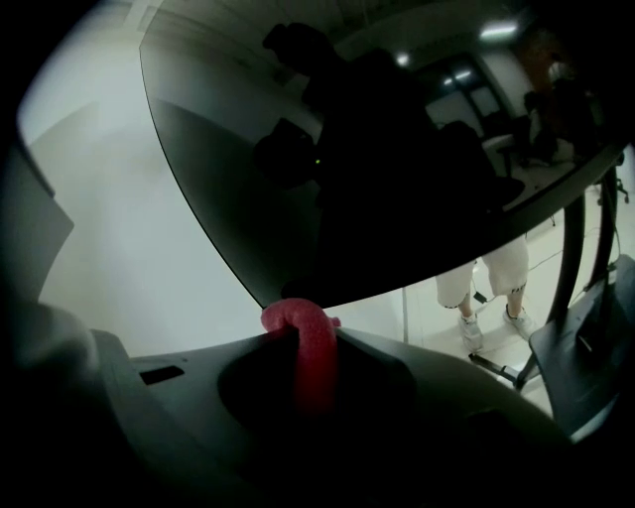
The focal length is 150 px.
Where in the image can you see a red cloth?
(301, 332)

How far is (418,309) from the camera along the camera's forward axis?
100.8cm
